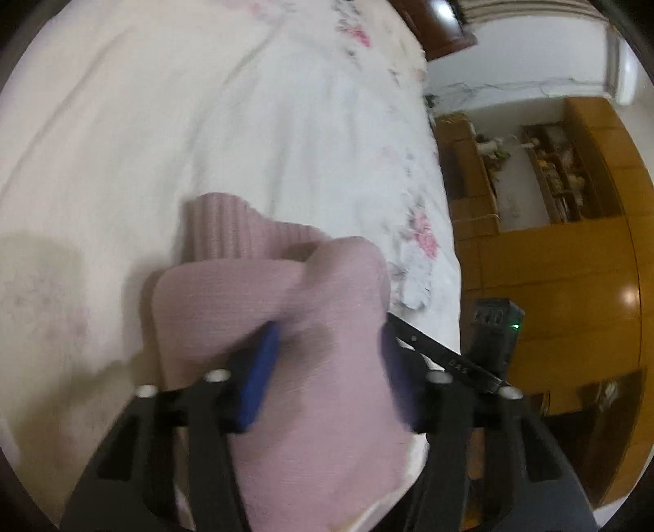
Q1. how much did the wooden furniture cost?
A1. can't tell from a photo

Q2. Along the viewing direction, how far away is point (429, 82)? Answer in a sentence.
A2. Point (429, 82) sits about 57.3 inches away.

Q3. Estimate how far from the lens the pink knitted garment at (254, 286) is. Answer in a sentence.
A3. The camera is 4.1 inches from the pink knitted garment at (254, 286).

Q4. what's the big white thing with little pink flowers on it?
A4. it looks like a floral sheet or bedspread.

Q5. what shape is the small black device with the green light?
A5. it's boxy, roughly a rectangular block.

